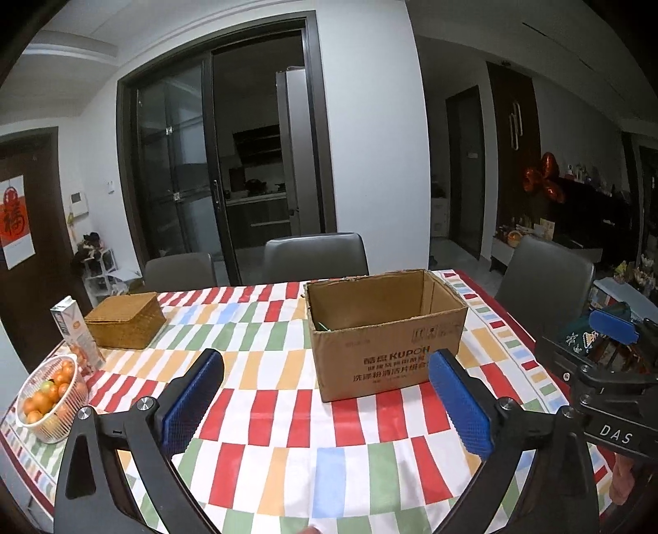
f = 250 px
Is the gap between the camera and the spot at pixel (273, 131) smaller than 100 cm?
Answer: No
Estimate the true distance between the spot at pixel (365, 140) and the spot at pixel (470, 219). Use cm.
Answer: Approximately 233.6 cm
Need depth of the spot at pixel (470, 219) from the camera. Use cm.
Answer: Approximately 289.7 cm
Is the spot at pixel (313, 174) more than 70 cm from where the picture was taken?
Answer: Yes
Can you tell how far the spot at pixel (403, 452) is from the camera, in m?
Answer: Approximately 0.280 m
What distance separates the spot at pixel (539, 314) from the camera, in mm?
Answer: Approximately 646 mm
